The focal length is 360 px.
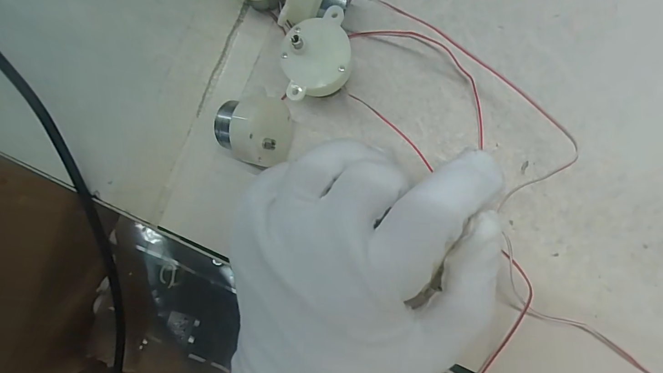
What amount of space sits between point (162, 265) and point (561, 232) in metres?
0.52

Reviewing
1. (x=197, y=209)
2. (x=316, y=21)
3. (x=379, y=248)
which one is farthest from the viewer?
(x=197, y=209)

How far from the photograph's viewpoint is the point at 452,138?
0.571 feet

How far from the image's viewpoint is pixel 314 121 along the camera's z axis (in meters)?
0.18

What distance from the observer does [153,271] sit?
525 mm

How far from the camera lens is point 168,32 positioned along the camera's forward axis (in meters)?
0.20

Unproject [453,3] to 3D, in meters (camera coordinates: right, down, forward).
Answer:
(0.060, -0.090, 0.178)

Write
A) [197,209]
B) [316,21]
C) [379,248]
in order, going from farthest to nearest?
[197,209] > [316,21] > [379,248]

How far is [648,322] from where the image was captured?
15.4 centimetres

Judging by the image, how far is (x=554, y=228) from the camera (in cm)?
16.4

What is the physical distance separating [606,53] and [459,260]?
0.12 m

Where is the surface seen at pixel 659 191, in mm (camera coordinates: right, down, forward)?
(144, 2, 159)

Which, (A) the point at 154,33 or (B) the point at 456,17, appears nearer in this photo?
(B) the point at 456,17

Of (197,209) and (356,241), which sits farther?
(197,209)

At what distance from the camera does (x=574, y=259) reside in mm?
162

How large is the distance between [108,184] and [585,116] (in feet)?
0.79

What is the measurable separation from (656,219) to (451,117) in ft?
0.32

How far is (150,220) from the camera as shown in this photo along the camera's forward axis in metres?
0.19

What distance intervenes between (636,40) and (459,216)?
0.415ft

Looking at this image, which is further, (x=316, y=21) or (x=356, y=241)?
(x=316, y=21)

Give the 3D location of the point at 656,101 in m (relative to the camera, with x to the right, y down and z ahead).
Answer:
(0.145, -0.038, 0.161)

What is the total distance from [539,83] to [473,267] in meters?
0.10

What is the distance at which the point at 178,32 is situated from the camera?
199mm
